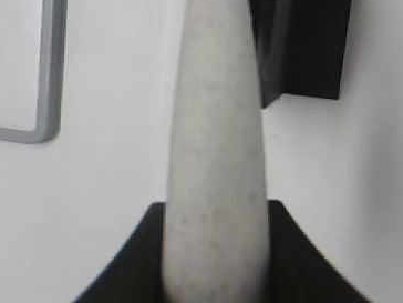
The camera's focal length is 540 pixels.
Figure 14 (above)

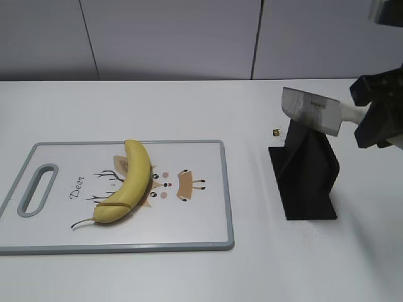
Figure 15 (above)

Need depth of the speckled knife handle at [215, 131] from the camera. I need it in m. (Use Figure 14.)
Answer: 0.100 m
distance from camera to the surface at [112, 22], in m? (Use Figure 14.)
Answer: 0.316 m
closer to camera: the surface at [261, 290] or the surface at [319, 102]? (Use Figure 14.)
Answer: The surface at [261, 290]
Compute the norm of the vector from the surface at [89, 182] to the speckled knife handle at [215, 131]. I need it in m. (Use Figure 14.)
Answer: 0.249 m
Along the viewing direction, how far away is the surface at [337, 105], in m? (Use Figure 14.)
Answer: 0.300 m
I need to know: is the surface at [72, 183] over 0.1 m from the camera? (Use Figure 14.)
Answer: Yes
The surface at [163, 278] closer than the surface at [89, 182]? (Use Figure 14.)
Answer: Yes
